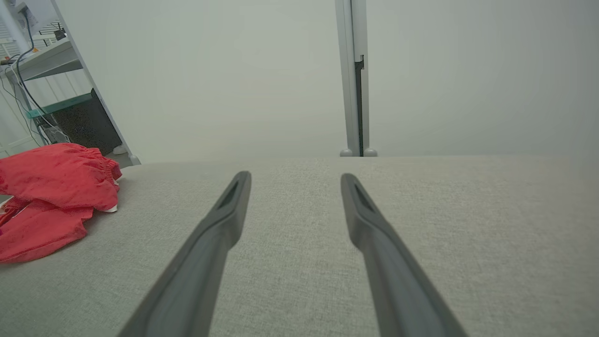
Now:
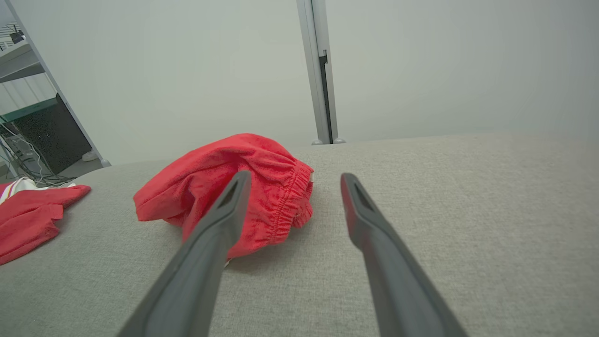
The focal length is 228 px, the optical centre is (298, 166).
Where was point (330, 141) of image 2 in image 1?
[360, 152]
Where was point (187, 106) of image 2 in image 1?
[216, 107]
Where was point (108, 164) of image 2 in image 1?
[138, 161]
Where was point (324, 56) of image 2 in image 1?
[360, 61]
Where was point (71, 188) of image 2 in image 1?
[101, 188]
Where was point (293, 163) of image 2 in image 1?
moved
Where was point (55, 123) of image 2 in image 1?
[90, 117]
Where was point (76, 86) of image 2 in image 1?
[112, 83]
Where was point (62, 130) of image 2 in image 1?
[96, 124]
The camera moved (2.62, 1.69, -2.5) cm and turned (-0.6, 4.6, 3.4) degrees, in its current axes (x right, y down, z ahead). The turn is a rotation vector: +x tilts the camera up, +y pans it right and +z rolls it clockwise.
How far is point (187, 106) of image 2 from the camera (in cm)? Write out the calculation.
In image 1: (216, 107)
Lens distortion: small
Without the rotation = (216, 107) rotated by (0.6, -4.6, -3.4) degrees = (191, 108)
Parallax in x = 191 − 187 = 4 px, too small to triangulate
Estimated depth ≈ 75.5 cm
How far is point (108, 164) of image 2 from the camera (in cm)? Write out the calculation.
In image 1: (138, 161)
Lens distortion: small
Without the rotation = (138, 161) rotated by (0.6, -4.6, -3.4) degrees = (109, 169)
Parallax in y = 169 − 164 = 5 px, too small to triangulate
Estimated depth ≈ 98.3 cm
